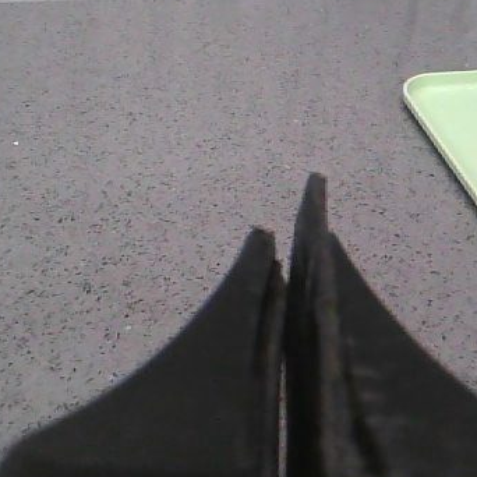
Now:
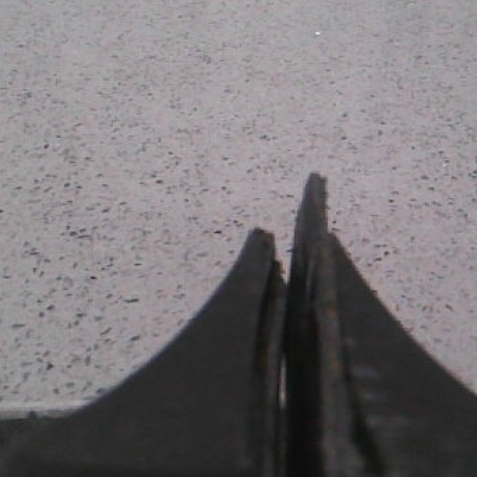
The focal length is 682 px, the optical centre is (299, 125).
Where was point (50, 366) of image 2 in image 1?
out of view
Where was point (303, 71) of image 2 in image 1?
[181, 294]
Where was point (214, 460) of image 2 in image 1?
on the gripper
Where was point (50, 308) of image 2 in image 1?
out of view
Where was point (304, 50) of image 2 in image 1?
[183, 259]
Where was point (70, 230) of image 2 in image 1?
out of view
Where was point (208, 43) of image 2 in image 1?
[88, 260]
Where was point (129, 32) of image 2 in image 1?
[8, 251]
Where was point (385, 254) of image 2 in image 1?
out of view
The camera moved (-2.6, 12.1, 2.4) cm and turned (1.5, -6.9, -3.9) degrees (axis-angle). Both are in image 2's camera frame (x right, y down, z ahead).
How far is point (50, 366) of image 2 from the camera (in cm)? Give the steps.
Same point in image 1: out of view, so can't triangulate
Depth ~ 17.6 cm
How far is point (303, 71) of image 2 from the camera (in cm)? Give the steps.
Same point in image 1: (181, 294)
Lens distortion: small
Without the rotation = (181, 294) rotated by (-1.5, 6.9, 3.9) degrees = (252, 305)
Shift in y = 305 - 71 = 234 px
Pixels from centre = 305 - 125 = 180 px
Depth = (focal length * move down - pixels from centre * move ahead) / shift = (682 * 12.1 - 180 * 2.4) / 234 = (8252.2 - 432) / 234 = 7820.2 / 234 = 33.4 cm
